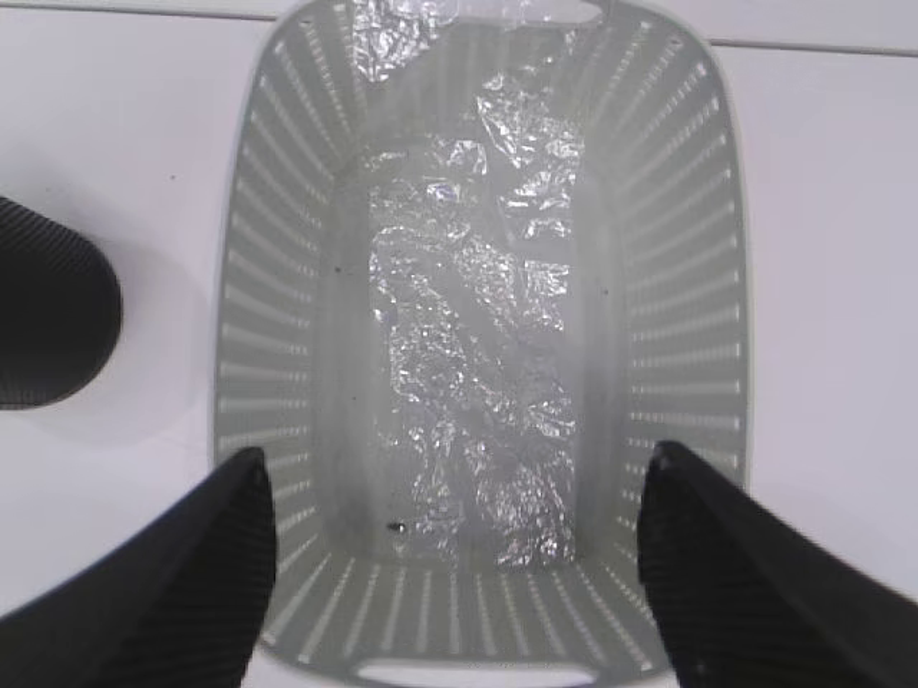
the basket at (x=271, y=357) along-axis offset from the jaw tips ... 126 millimeters
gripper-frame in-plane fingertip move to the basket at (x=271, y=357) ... left by 63 millimeters and down by 44 millimeters
